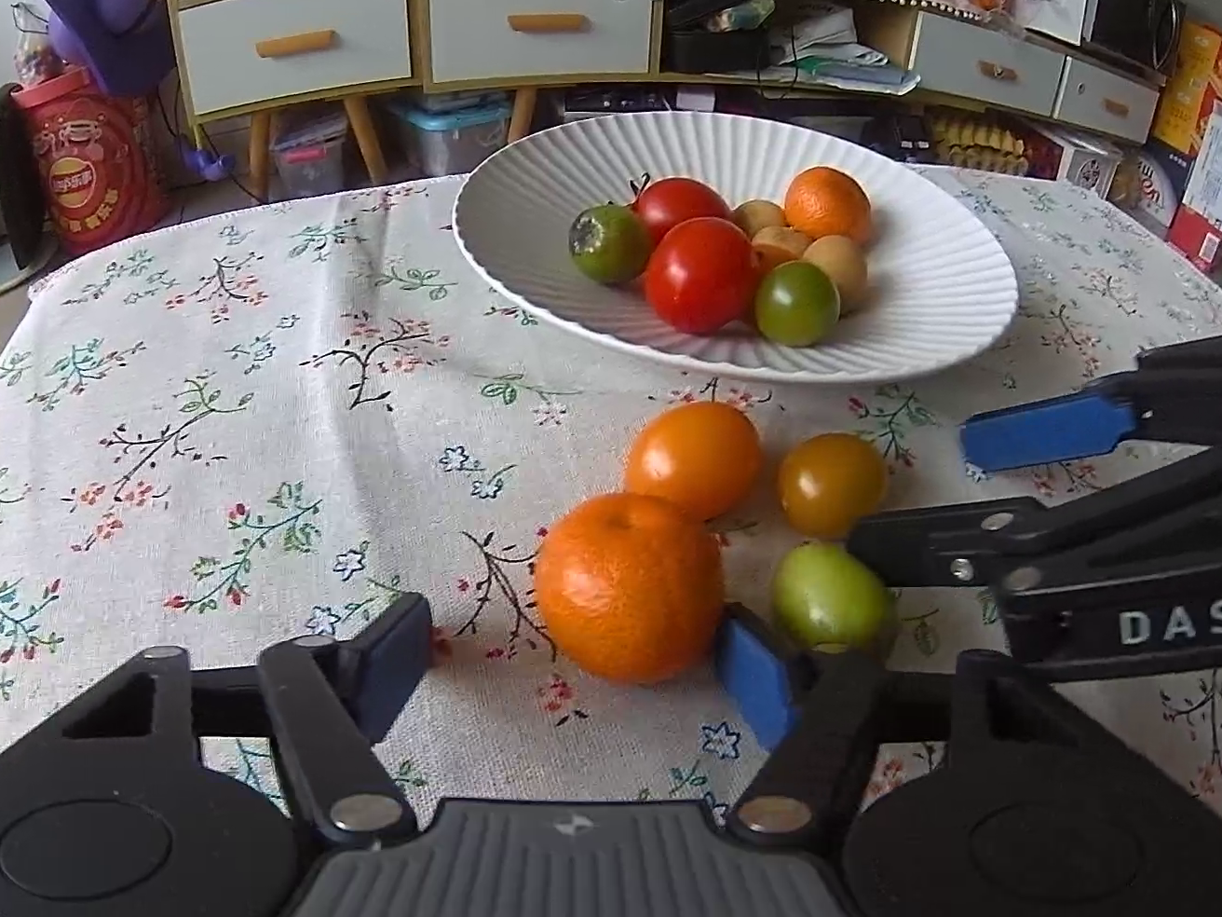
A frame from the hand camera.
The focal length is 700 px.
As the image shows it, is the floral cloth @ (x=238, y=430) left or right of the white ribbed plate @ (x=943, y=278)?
left

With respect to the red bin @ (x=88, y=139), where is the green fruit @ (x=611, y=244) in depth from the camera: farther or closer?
closer

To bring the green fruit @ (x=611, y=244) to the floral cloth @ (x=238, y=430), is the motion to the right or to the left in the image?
left

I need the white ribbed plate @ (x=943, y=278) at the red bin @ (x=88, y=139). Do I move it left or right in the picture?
left

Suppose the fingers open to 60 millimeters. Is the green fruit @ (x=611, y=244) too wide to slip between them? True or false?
False

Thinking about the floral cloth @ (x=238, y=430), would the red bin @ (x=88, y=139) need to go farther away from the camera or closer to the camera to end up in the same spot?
closer

